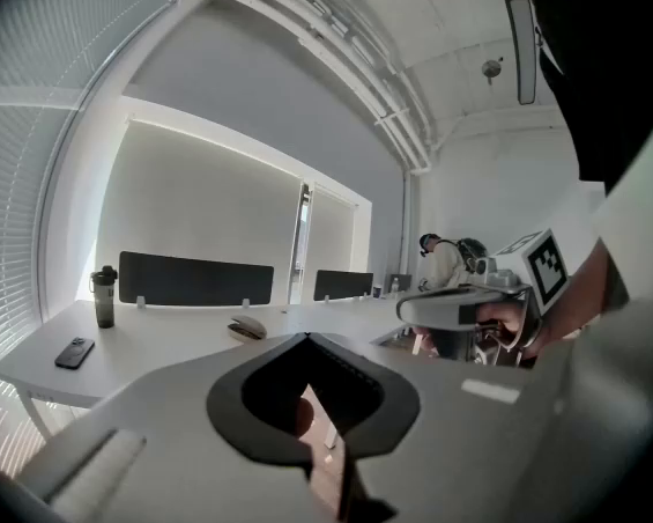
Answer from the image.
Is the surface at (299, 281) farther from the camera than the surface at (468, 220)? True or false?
False.

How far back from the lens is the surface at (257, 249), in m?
1.14 metres.

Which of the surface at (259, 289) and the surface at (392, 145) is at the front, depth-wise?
The surface at (259, 289).

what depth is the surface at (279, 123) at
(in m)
1.02 metres.

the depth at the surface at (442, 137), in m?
2.60 metres.

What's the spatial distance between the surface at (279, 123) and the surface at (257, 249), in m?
0.94 metres.

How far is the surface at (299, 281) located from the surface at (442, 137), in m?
3.72 metres.

